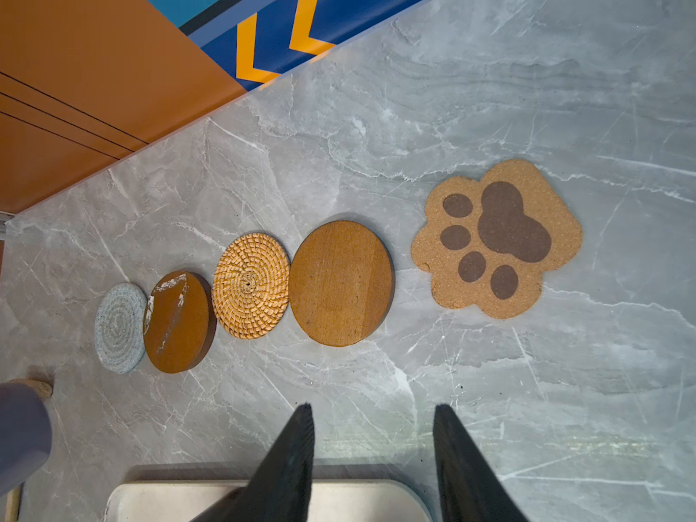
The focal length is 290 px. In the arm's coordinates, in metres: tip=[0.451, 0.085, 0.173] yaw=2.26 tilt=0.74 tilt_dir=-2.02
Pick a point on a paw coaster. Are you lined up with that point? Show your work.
Paw coaster: pixel (497, 239)
Spot straight below the gripper: (450, 359)
Offset right in the image ≈ 0.041 m
Offset up in the image ≈ 0.089 m
Image right, in the arm's axes = (cos(yaw), sin(yaw)) = (cos(2.26), sin(2.26)) = (-0.636, 0.772)
Image up, in the arm's axes = (-sin(yaw), cos(yaw)) = (-0.772, -0.636)
Move = offset right × image right + offset up × image up = 0.041 × (-0.636, 0.772) + 0.089 × (-0.772, -0.636) = (-0.095, -0.025) m
Goal = tip + move = (0.451, 0.085) + (-0.095, -0.025) = (0.356, 0.060) m
Length of the move = √((-0.095)² + (-0.025)²) = 0.098 m
Lined up (within 0.02 m)? 0.098 ≥ 0.02, so no
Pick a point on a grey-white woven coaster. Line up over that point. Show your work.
Grey-white woven coaster: pixel (120, 333)
Spot straight below the gripper: (450, 359)
Offset right in the image ≈ -0.419 m
Offset up in the image ≈ 0.009 m
Image right, in the arm's axes = (cos(yaw), sin(yaw)) = (cos(2.26), sin(2.26)) = (-0.636, 0.772)
Image up, in the arm's axes = (-sin(yaw), cos(yaw)) = (-0.772, -0.636)
Move = offset right × image right + offset up × image up = -0.419 × (-0.636, 0.772) + 0.009 × (-0.772, -0.636) = (0.260, -0.329) m
Goal = tip + move = (0.451, 0.085) + (0.260, -0.329) = (0.711, -0.244) m
Length of the move = √(0.260² + (-0.329)²) = 0.419 m
Lined up to begin with (within 0.02 m)? 0.419 ≥ 0.02, so no
